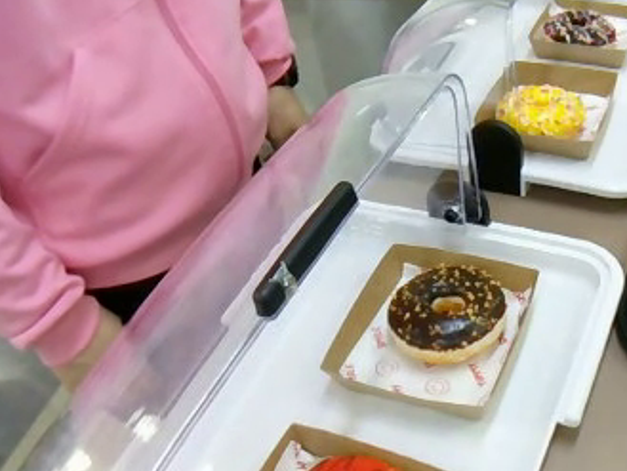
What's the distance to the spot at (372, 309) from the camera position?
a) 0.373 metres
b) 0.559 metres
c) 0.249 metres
b
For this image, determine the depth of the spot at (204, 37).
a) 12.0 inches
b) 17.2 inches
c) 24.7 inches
c
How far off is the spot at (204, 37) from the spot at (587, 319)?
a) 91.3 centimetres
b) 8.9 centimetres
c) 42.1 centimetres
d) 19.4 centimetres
c
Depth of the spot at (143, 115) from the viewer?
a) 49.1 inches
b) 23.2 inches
b
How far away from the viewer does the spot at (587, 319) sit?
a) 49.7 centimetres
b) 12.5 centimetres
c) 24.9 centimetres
a
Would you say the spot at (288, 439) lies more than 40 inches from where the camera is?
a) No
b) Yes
a
